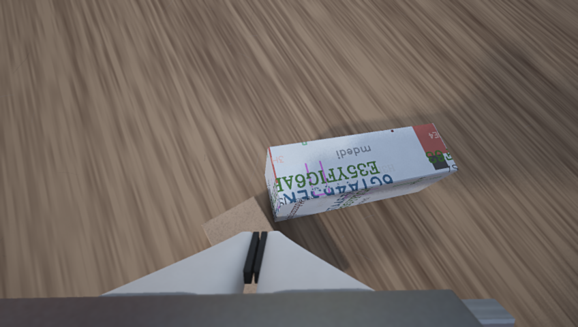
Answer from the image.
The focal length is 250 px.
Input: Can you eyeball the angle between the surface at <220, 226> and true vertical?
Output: Approx. 90 degrees
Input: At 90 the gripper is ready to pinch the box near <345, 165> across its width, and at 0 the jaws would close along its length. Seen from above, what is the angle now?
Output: Approx. 12 degrees
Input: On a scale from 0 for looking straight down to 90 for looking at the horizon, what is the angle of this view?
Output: Approx. 26 degrees
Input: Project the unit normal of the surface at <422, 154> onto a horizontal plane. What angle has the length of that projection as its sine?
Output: Approx. 0 degrees
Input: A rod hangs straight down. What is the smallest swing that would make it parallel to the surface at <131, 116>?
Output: Approx. 90 degrees
